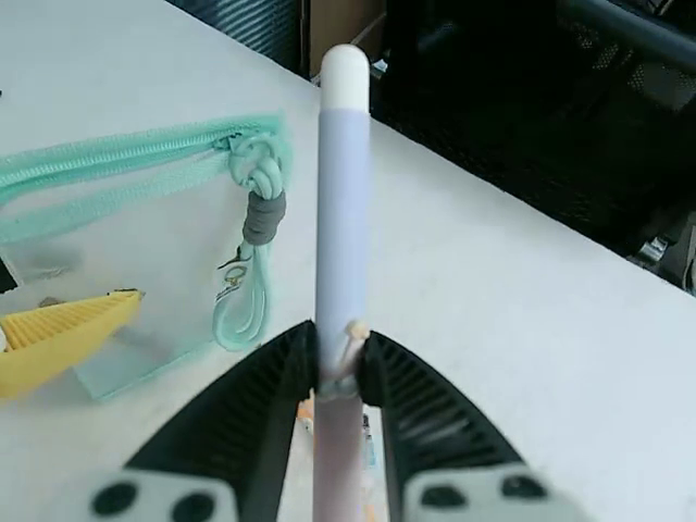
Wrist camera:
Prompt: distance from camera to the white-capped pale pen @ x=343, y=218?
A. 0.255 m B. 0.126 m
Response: B. 0.126 m

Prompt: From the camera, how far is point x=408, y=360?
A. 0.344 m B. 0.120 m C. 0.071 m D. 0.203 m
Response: B. 0.120 m

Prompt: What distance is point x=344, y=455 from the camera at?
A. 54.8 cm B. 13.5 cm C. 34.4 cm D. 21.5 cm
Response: B. 13.5 cm

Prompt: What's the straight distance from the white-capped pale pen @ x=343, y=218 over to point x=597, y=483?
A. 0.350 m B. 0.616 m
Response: A. 0.350 m

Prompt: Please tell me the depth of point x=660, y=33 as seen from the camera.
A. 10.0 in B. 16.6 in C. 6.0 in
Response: B. 16.6 in

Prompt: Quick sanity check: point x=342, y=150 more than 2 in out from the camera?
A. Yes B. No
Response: A. Yes

